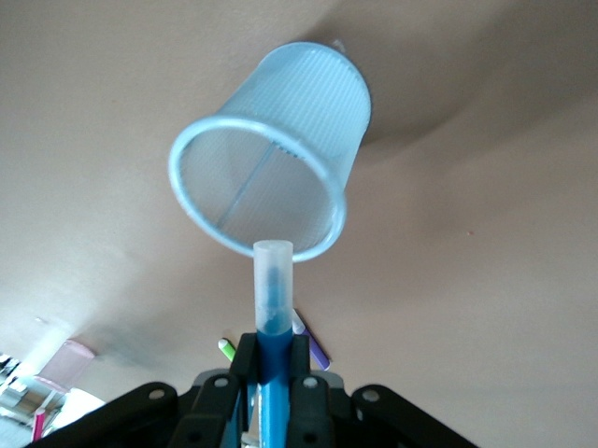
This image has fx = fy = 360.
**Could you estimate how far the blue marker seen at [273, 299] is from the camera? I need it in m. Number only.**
0.143

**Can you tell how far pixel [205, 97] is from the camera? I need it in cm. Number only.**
25.9

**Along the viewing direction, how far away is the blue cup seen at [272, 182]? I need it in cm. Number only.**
24.0

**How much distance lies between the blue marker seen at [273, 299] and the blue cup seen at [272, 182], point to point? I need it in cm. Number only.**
11.3

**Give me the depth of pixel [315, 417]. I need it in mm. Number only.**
96

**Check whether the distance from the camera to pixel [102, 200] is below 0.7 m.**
yep

